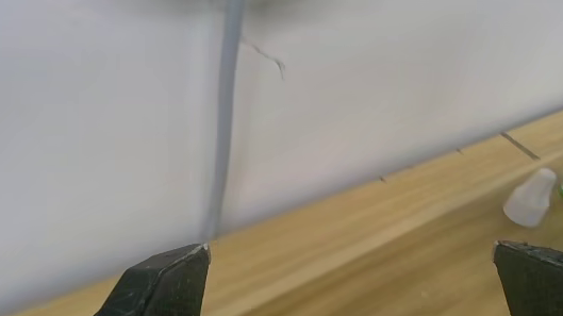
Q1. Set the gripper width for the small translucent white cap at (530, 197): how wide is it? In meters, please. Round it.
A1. 0.03 meters.

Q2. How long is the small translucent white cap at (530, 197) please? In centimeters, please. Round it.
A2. 4 centimeters.

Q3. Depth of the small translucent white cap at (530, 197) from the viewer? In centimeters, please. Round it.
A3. 30 centimeters.

